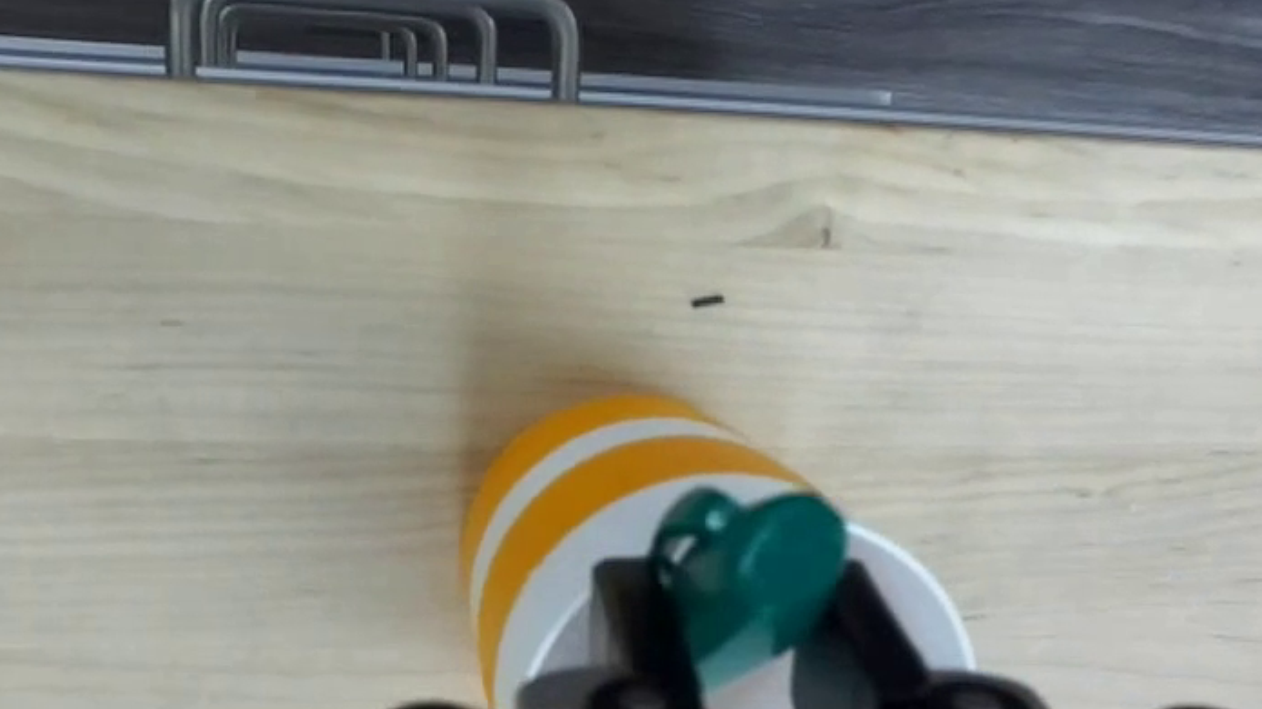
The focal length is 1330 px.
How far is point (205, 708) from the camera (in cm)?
27.2
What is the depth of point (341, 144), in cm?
24.0
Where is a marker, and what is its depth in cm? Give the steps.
Pixel: (776, 555)
Opposite edges: (675, 600), (846, 533)
Apparent size = √((846 - 675)² + (600 - 533)²) = 184 px
Actual size ≈ 2.1 cm
Depth = focal length × actual size / apparent size = 1330 × 2.1 / 184 = 15.2 cm
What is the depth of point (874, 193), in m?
0.26
